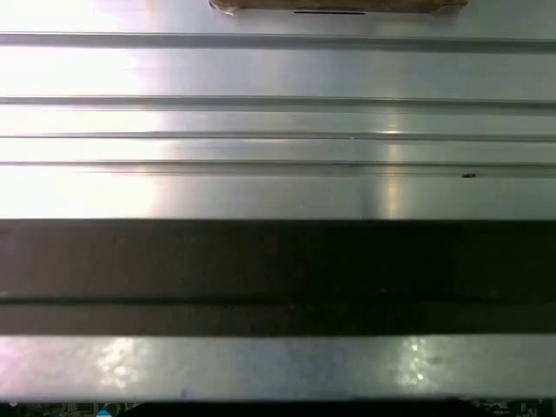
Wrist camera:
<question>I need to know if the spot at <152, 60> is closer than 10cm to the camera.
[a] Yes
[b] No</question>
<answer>b</answer>
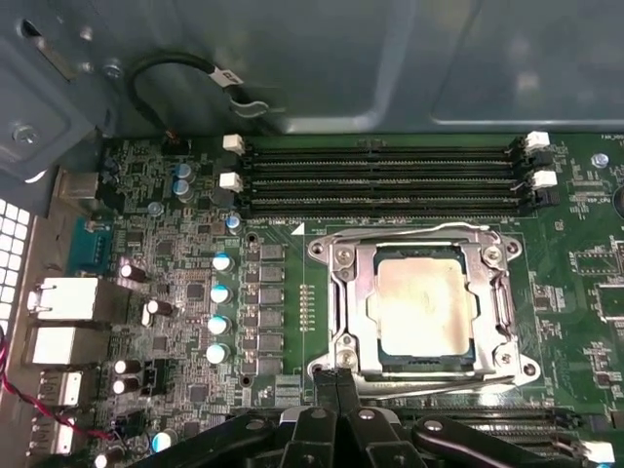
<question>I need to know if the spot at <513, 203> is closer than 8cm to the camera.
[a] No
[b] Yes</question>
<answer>a</answer>
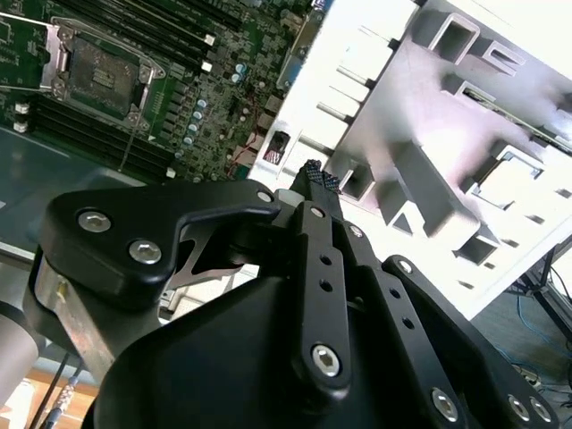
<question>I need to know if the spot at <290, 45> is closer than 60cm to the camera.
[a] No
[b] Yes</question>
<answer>b</answer>
